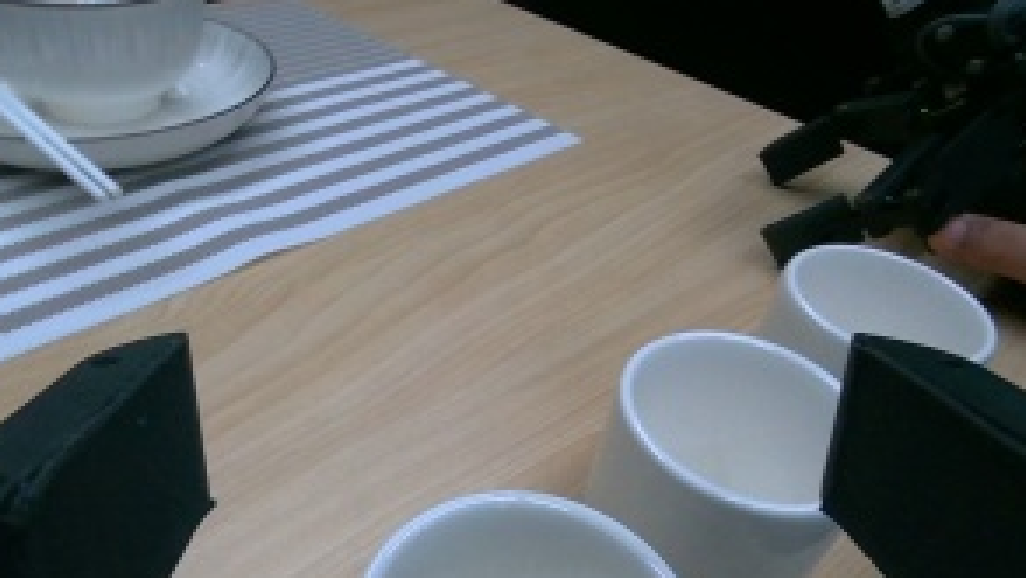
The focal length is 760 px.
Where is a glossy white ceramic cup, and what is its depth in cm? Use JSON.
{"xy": [852, 285], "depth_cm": 25.1}
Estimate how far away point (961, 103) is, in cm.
32.3
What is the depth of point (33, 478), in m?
0.066
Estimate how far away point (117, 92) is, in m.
0.357
